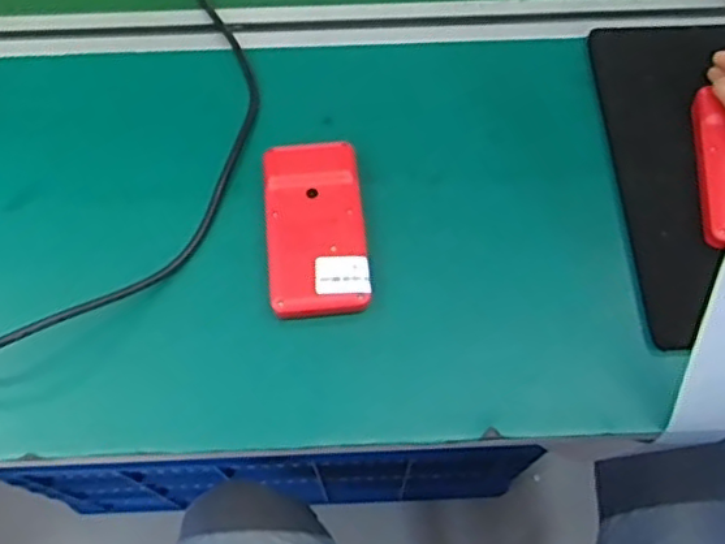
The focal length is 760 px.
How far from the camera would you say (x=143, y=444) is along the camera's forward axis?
44.6 cm

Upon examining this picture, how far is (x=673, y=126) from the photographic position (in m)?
0.54

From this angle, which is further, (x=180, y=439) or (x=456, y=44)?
(x=456, y=44)

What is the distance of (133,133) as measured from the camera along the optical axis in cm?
53.2

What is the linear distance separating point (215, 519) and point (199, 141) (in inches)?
13.77

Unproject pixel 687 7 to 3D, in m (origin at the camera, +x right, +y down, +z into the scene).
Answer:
(0.254, -0.207, 0.591)

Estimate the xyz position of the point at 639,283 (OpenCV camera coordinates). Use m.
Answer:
(0.180, 0.007, 0.491)

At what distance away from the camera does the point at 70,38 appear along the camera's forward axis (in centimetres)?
57.2

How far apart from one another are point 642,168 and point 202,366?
324 mm

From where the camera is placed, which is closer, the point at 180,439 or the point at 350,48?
the point at 180,439

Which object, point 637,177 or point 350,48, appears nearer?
point 637,177

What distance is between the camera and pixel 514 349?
0.48m

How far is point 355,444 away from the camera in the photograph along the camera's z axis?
1.459 ft

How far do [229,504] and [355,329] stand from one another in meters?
0.30

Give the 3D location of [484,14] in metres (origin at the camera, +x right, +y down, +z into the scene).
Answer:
(0.095, -0.199, 0.586)

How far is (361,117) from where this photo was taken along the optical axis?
0.54 metres

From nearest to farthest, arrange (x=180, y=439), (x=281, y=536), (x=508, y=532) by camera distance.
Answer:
1. (x=180, y=439)
2. (x=281, y=536)
3. (x=508, y=532)

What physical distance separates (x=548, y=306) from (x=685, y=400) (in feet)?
0.33

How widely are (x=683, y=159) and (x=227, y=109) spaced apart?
31.9 centimetres

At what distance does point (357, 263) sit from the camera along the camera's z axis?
1.561ft

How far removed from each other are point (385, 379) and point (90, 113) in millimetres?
285

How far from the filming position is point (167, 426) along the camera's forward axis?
1.481 ft

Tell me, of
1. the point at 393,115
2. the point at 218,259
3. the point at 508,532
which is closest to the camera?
the point at 218,259
